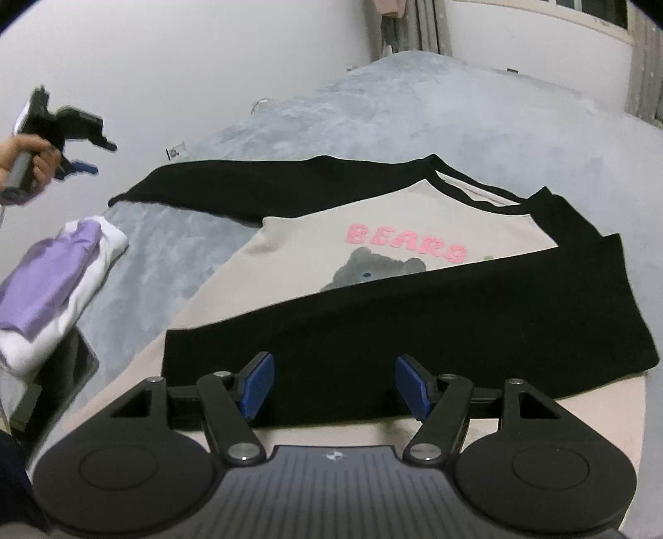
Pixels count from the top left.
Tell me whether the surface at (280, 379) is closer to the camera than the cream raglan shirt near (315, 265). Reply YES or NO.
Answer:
YES.
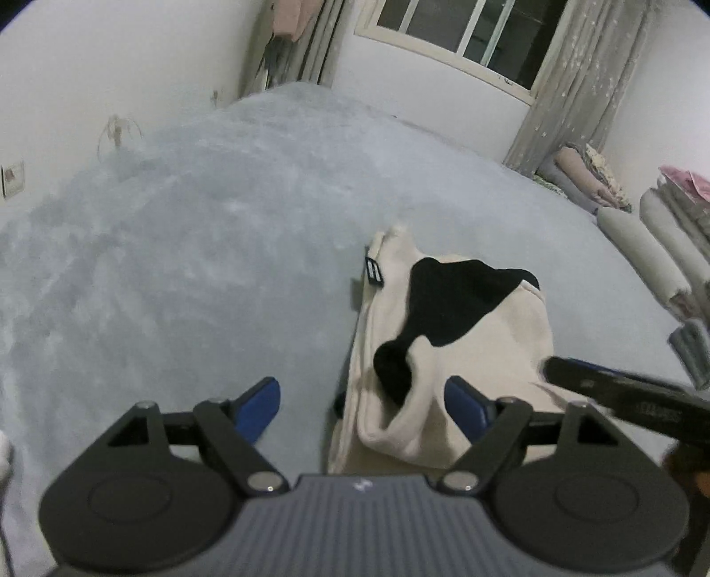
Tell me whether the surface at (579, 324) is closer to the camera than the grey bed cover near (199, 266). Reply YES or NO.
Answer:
NO.
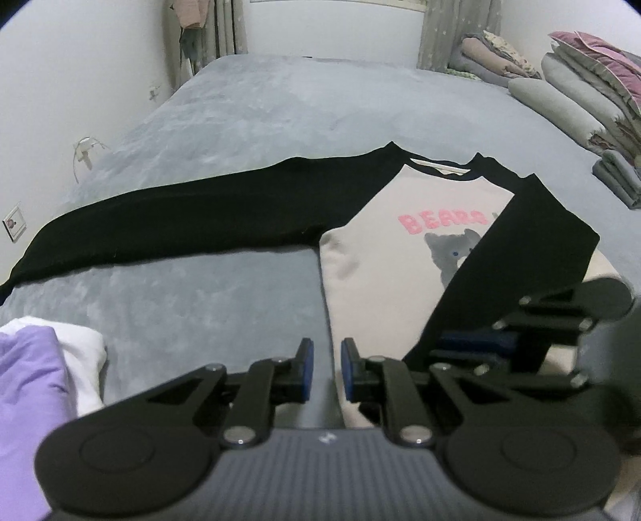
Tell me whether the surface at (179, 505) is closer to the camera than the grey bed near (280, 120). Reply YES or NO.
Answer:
YES.
